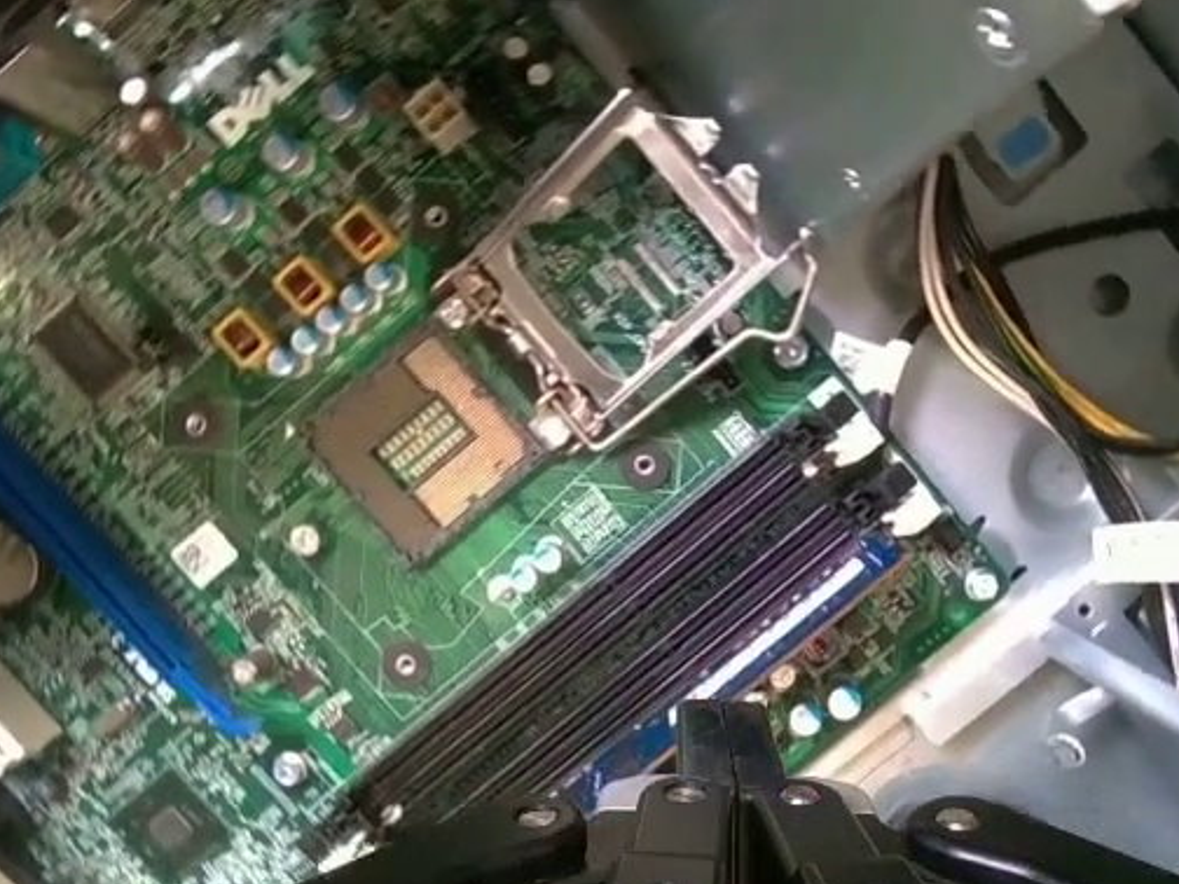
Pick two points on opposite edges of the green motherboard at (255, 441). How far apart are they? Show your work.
Real span ≈ 15.5 cm
Edges: (22, 192), (477, 677)
Span in pixels = √((477 − 22)² + (677 − 192)²) = 665 px
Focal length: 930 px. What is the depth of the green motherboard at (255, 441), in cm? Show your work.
Distance = focal length × real span / span in pixels = 930 × 15.5 / 665 = 21.7 cm
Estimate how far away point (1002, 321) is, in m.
0.21
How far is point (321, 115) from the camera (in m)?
0.21
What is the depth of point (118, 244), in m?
0.21
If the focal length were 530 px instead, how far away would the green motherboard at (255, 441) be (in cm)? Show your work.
Distance = focal length × real span / span in pixels = 530 × 15.5 / 665 = 12.4 cm
